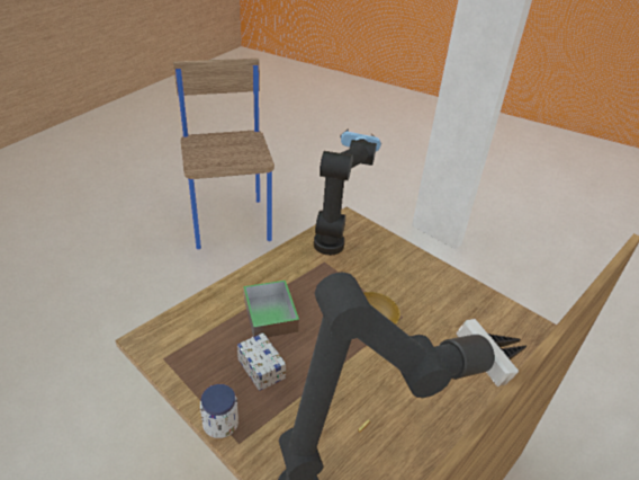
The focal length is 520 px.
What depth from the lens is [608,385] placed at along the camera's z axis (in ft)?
7.23

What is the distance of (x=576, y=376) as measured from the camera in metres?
2.23

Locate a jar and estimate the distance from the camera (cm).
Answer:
(219,410), 115.9 cm

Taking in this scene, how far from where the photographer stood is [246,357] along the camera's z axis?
52.45 inches

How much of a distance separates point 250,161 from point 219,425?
161.9 centimetres

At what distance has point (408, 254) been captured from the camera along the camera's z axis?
5.902ft

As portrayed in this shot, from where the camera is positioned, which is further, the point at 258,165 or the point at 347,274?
the point at 258,165

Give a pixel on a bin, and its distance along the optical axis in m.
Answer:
[270,309], 1.550 m

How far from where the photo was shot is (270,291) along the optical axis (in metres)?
1.58

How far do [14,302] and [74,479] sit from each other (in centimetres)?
99.4

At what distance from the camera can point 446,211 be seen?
2.79m

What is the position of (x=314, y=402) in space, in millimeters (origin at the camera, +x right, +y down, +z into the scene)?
(-9, 279, 897)

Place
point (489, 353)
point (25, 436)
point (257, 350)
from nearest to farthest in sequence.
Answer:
point (489, 353) < point (257, 350) < point (25, 436)

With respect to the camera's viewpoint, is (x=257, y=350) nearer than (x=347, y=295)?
No

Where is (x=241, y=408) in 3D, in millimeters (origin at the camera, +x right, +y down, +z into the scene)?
(-193, 415, 1284)

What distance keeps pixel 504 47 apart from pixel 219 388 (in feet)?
6.00

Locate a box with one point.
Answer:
[261, 362]

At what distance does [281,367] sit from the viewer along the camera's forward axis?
1326 mm

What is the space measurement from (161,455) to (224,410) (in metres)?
0.85

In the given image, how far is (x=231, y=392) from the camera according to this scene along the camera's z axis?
119.8 cm
